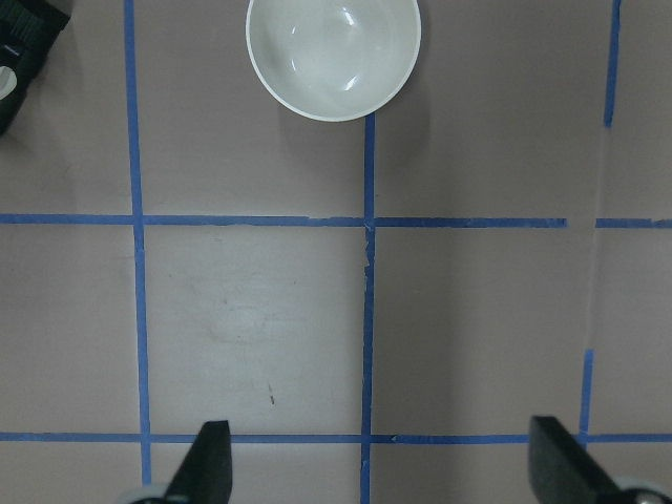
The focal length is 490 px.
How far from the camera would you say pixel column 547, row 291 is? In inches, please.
around 20.4 inches

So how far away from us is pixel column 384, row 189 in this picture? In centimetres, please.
around 50.5 centimetres

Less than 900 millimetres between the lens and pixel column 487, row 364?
yes

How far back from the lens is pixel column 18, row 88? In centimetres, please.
around 46.9 centimetres

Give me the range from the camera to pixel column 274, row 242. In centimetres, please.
around 50.9 centimetres

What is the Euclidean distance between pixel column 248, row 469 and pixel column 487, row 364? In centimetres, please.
around 28.9 centimetres

